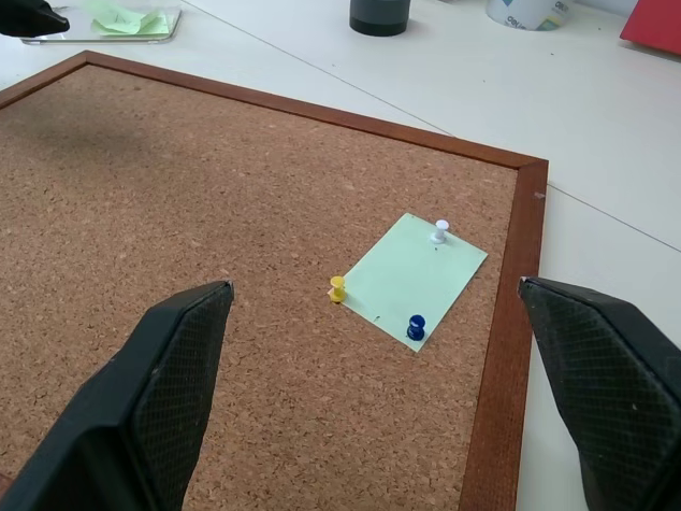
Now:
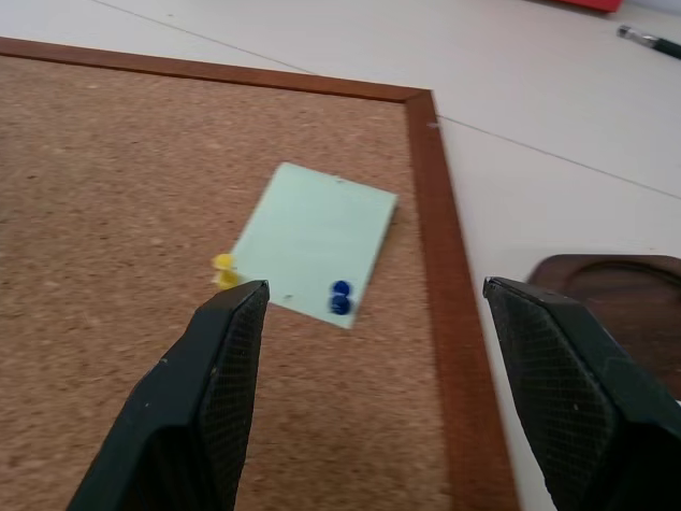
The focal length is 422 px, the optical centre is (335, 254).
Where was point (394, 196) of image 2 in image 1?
[484, 254]
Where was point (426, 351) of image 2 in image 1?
[474, 384]
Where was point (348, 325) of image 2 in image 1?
[418, 349]
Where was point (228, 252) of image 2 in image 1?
[342, 274]
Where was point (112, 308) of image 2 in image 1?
[258, 296]
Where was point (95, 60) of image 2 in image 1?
[275, 104]
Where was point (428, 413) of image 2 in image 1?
[461, 430]
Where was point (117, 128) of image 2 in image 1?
[282, 162]
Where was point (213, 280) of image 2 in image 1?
[327, 292]
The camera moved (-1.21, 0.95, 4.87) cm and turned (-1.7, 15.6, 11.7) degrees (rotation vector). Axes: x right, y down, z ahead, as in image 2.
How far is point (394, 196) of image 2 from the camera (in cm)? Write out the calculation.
Same point in image 1: (484, 254)
Lens distortion: small
Without the rotation = (484, 254) rotated by (1.7, -15.6, -11.7) degrees = (360, 225)
Parallax in x = 360 - 394 = -34 px
Pixels from centre = 360 - 335 = 25 px
Depth = (focal length * move right - pixels from centre * move ahead) / parallax = (422 * (-1.21) - 25 * 4.87) / (-34) = (-510.62 - 121.75) / (-34) = -632.37 / (-34) = 18.6 cm
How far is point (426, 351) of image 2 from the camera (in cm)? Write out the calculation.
Same point in image 1: (474, 384)
Lens distortion: small
Without the rotation = (474, 384) rotated by (1.7, -15.6, -11.7) degrees = (375, 346)
Parallax in x = 375 - 426 = -51 px
Pixels from centre = 375 - 335 = 40 px
Depth = (focal length * move right - pixels from centre * move ahead) / parallax = (422 * (-1.21) - 40 * 4.87) / (-51) = (-510.62 - 194.8) / (-51) = -705.42 / (-51) = 13.8 cm
